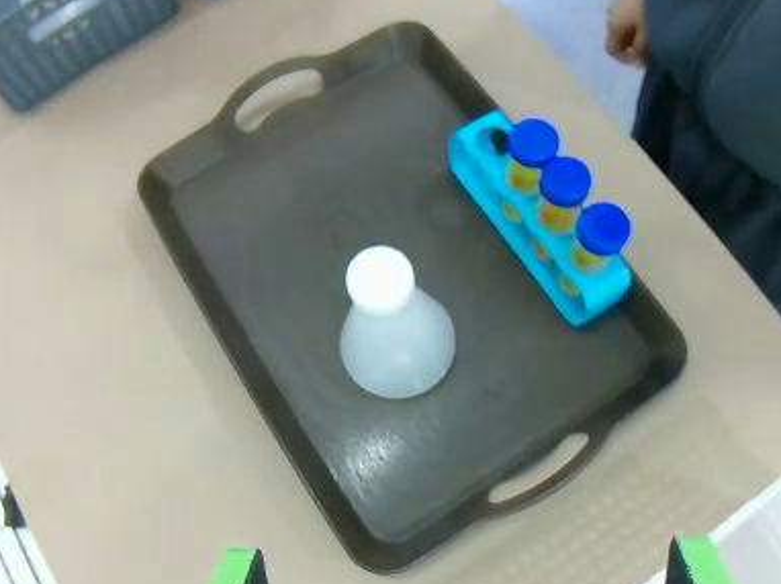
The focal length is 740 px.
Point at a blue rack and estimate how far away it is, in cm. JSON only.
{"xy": [581, 295], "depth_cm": 50.7}
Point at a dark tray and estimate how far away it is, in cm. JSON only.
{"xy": [262, 213], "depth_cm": 58.5}
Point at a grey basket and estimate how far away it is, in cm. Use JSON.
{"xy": [35, 47], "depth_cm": 56.7}
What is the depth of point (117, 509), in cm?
52.0
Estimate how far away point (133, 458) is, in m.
0.531
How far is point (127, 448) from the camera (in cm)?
53.3
